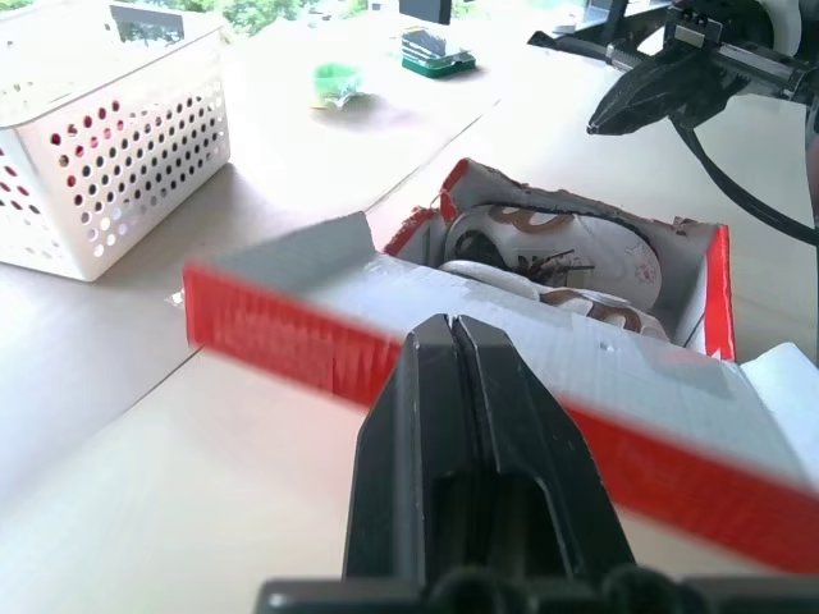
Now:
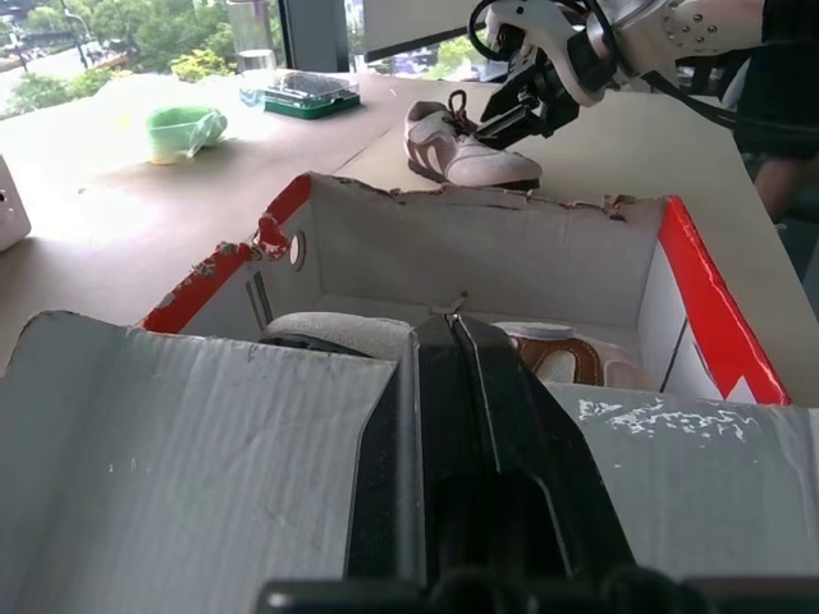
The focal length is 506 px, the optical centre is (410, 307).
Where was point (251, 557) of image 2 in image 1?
hidden
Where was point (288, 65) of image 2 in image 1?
[412, 14]
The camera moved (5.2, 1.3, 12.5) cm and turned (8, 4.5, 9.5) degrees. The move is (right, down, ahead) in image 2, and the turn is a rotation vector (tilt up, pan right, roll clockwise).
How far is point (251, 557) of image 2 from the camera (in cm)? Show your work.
Same point in image 1: hidden, so can't triangulate
Depth ~ 11.4 cm
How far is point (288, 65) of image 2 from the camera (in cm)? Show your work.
Same point in image 1: (412, 14)
Lens distortion: small
With the camera's turn undone = (412, 14) rotated by (-8, -4.5, -9.5) degrees = (334, 107)
Parallax in x = 334 - 288 = 46 px
Pixels from centre = 334 - 410 = -76 px
Depth = (focal length * move right - pixels from centre * move ahead) / parallax = (506 * 5.2 - (-76) * 12.5) / 46 = (2631.2 - (-950)) / 46 = 3581.2 / 46 = 77.9 cm
